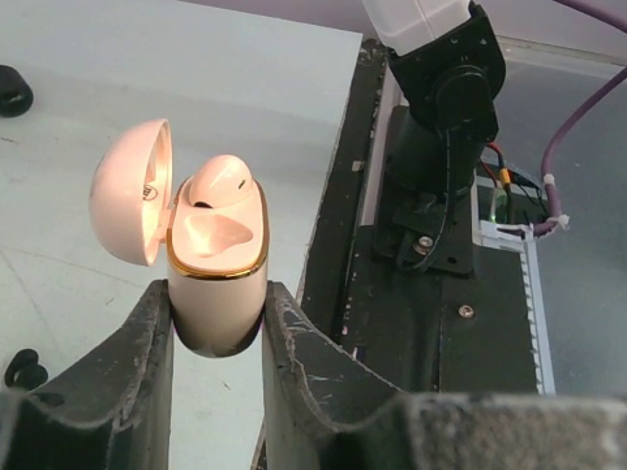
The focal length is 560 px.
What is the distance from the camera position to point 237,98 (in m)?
0.534

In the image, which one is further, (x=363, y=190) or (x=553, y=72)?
(x=553, y=72)

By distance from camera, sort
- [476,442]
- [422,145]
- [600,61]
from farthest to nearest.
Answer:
1. [600,61]
2. [422,145]
3. [476,442]

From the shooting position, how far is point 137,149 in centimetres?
11.5

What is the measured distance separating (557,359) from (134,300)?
268 mm

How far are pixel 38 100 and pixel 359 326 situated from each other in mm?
356

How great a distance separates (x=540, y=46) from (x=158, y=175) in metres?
0.677

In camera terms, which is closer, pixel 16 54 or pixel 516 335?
pixel 516 335

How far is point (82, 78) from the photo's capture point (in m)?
0.520

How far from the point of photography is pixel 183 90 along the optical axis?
1.739 ft

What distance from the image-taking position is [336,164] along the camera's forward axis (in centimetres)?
49.1

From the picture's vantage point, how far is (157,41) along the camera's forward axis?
59.1 centimetres

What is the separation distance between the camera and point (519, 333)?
0.380 metres

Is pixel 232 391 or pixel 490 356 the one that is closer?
pixel 232 391

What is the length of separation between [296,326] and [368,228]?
0.322 metres

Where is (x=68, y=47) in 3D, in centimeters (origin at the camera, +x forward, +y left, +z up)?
(55.7, 25.8, 19.9)

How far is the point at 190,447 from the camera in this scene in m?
0.293

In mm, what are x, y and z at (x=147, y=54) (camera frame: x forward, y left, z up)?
(568, 174, 191)

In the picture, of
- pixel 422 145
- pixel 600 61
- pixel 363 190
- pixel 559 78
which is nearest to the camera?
pixel 422 145

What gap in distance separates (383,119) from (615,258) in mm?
222

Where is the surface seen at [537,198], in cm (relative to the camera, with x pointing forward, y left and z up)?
(48.1, -17.8, 3.0)

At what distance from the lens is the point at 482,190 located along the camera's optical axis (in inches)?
18.77

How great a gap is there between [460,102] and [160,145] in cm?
27.7
